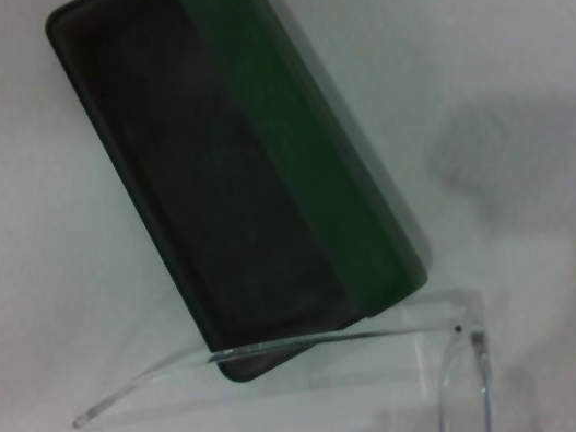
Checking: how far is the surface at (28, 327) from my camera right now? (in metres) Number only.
0.24
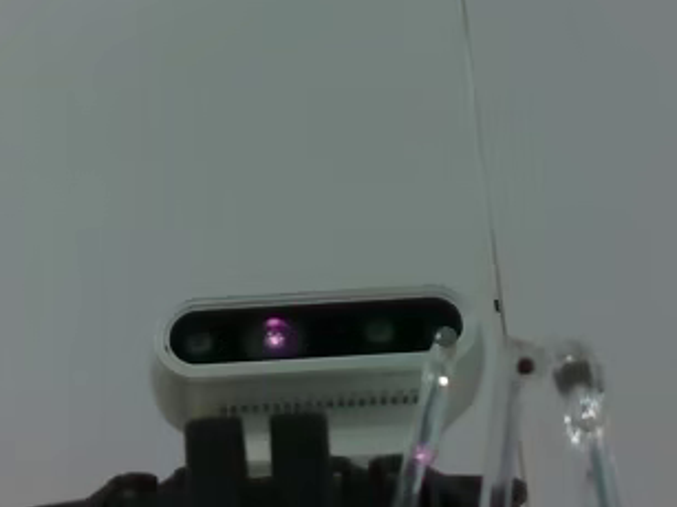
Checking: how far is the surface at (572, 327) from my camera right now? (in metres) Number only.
0.70
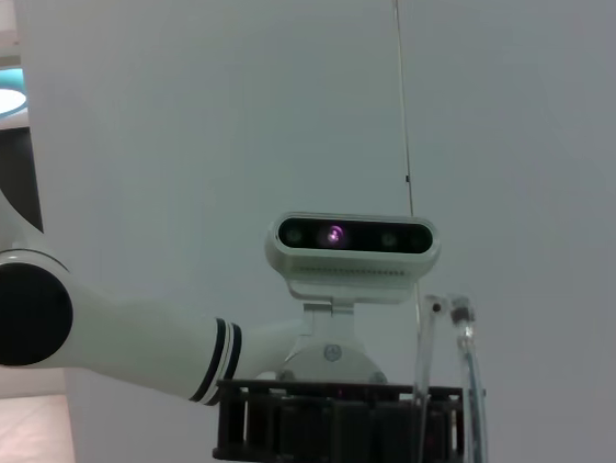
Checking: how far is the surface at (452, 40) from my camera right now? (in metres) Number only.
0.68
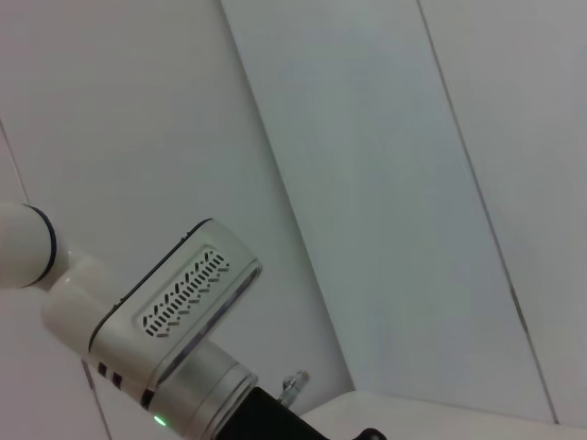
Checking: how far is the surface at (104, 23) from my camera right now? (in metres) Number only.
0.95
